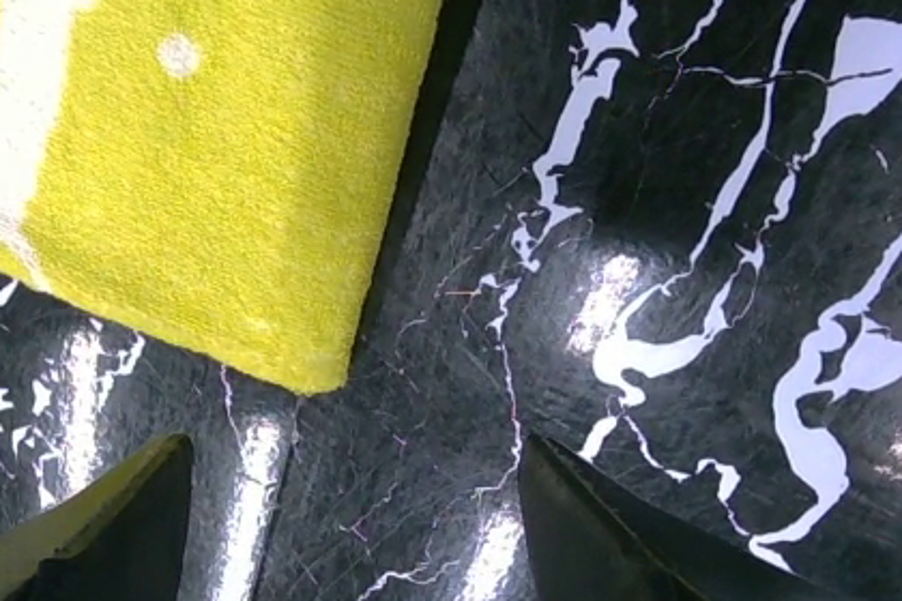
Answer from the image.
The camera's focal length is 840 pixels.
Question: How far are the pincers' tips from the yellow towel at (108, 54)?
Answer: roughly 10.8 centimeters

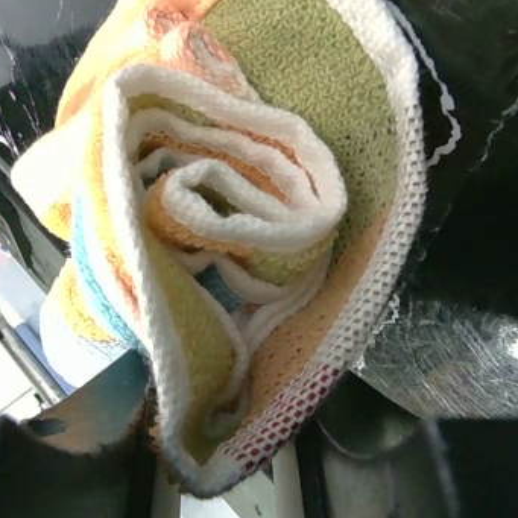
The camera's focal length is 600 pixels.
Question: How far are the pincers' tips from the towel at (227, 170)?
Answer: roughly 6.6 centimeters

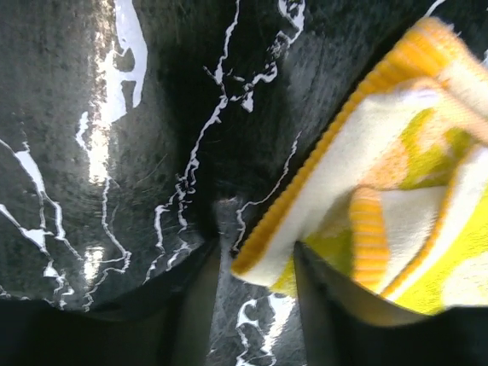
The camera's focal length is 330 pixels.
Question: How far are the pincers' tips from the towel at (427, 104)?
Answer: roughly 8.8 centimeters

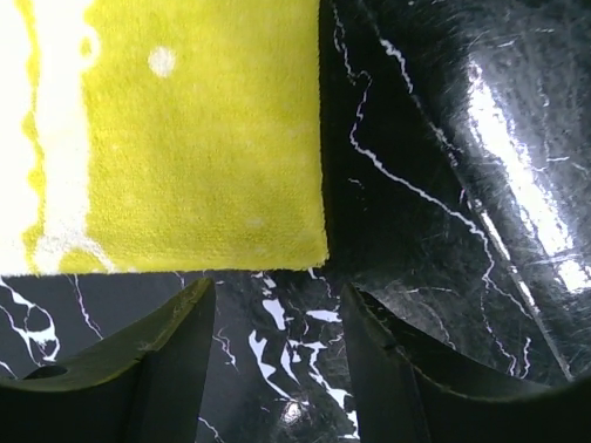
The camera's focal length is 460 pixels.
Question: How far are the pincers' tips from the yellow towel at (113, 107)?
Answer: roughly 9.0 centimeters

